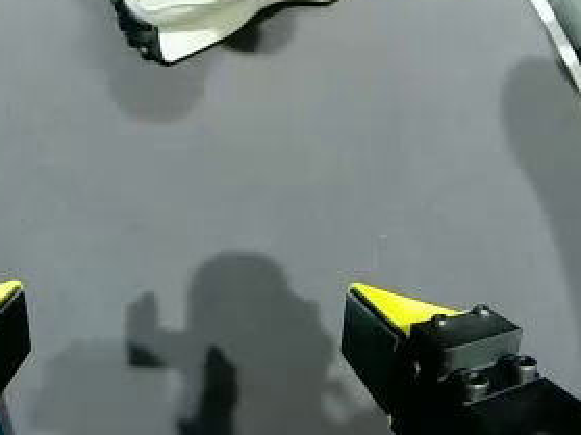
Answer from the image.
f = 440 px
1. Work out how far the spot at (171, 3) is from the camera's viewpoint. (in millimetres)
I'd estimate 283 millimetres.
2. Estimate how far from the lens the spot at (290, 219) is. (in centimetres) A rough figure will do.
Looks like 32 centimetres.
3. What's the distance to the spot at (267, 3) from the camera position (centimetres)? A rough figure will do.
33 centimetres or so.
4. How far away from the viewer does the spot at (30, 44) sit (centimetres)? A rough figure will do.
Depth: 30 centimetres.
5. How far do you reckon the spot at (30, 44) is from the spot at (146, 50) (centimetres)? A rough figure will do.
They're about 11 centimetres apart.
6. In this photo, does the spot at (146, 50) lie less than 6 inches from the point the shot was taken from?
No
